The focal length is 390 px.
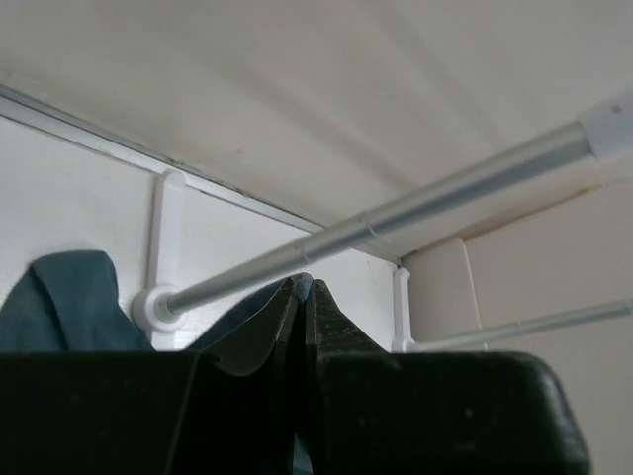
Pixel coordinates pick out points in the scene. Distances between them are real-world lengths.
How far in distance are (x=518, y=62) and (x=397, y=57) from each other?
0.144 m

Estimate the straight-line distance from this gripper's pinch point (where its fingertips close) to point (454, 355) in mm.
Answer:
117

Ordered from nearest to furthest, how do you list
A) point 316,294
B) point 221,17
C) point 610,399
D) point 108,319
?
point 316,294 < point 221,17 < point 108,319 < point 610,399

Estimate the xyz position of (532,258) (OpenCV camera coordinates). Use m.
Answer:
(0.425, 0.031, 0.766)

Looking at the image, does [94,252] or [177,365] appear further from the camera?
[94,252]

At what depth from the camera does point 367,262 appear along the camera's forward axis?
2.714ft

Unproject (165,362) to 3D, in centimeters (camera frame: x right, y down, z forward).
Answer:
(-1.3, 1.0, 3.3)

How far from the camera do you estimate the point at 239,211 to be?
0.614 metres

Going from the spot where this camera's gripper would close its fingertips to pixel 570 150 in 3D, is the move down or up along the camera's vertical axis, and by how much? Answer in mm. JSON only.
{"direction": "up", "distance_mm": 63}

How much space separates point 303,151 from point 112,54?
26.1cm

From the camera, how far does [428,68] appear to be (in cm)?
44.0

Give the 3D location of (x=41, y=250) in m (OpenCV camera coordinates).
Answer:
(-0.289, 0.008, 0.397)

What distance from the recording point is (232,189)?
2.036 ft

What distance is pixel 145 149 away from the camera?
526 mm

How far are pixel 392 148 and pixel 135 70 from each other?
349 millimetres

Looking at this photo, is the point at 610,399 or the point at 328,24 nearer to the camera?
the point at 328,24

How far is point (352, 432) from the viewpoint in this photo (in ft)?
0.097

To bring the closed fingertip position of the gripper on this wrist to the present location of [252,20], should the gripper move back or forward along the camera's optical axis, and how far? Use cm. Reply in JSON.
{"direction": "forward", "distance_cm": 22.0}

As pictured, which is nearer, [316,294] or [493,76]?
[316,294]

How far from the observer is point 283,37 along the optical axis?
39.0 centimetres

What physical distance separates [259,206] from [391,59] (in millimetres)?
322

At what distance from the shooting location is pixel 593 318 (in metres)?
0.561

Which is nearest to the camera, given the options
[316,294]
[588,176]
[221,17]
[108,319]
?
[316,294]

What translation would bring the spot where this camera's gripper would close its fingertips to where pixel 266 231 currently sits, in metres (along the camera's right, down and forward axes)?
(-0.082, -0.036, 0.493)

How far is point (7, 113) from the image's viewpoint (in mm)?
416

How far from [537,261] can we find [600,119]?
65.5 cm

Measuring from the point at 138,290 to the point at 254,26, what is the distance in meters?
0.318
